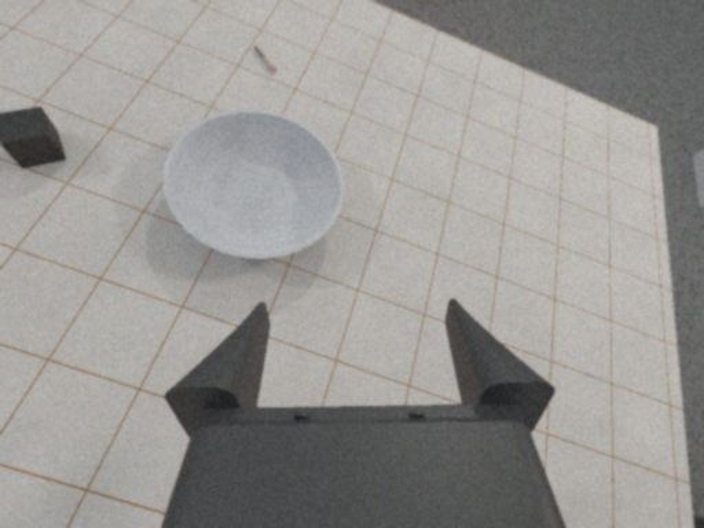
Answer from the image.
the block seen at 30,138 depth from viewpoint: 24.6 centimeters
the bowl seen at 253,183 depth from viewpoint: 29.6 centimeters
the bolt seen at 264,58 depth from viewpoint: 34.7 centimeters
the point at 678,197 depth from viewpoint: 154.5 centimeters
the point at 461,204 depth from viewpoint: 34.1 centimeters
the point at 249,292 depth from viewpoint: 26.8 centimeters
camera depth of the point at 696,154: 165.1 centimeters
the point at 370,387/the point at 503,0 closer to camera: The point at 370,387
